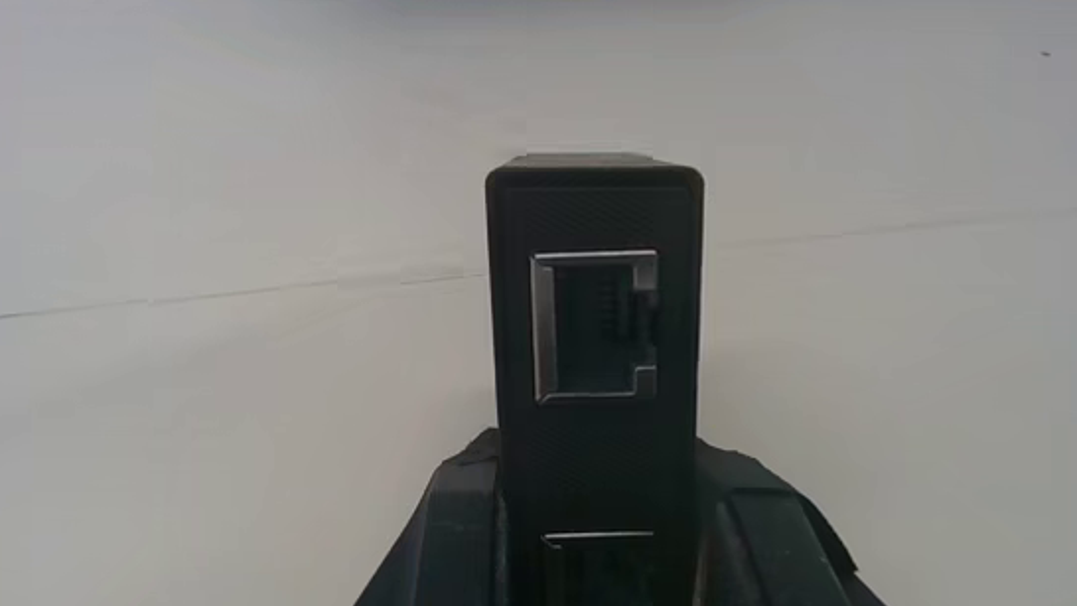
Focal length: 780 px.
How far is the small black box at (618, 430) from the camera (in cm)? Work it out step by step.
Actual size ≈ 2.0 cm
Edge pixels: (500, 430), (695, 430)
Size in pixels = 695 - 500 = 195 px
Depth = focal length * actual size / size in pixels = 780 * 2.0 / 195 = 8.0 cm
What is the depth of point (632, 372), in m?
0.079
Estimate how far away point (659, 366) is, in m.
0.079
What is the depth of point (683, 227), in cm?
7.7
